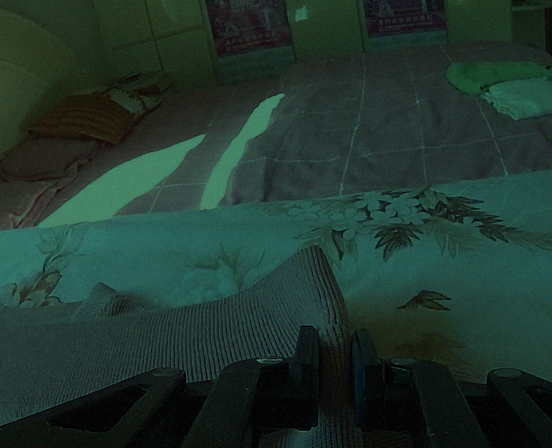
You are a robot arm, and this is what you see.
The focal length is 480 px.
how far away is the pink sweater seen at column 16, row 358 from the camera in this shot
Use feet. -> That's 0.7 ft.
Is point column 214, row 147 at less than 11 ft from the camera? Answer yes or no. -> Yes.
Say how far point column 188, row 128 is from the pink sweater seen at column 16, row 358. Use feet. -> approx 4.7 ft
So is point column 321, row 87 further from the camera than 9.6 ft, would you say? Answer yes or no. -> No.
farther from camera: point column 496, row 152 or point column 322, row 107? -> Point column 322, row 107, it's more distant.
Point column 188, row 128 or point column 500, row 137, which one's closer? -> Point column 500, row 137, by the look of it.
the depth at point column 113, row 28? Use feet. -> It's roughly 7.6 ft from the lens.
